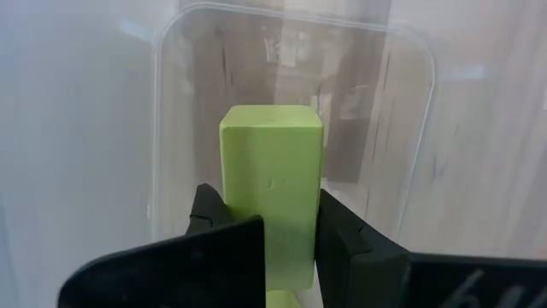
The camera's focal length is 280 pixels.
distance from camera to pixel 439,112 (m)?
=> approx. 0.123 metres
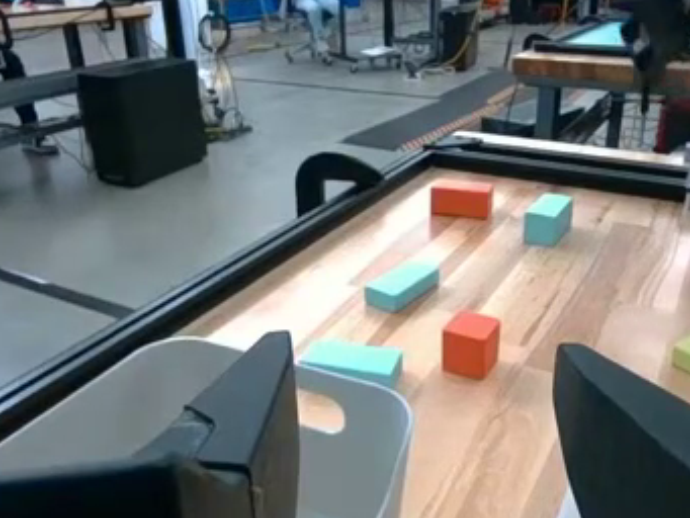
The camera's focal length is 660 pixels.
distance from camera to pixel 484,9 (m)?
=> approx. 4.873 metres
